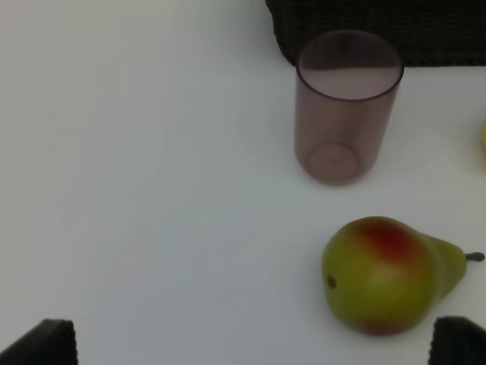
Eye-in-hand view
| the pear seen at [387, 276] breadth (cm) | 6.2 |
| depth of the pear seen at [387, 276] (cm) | 27.5 |
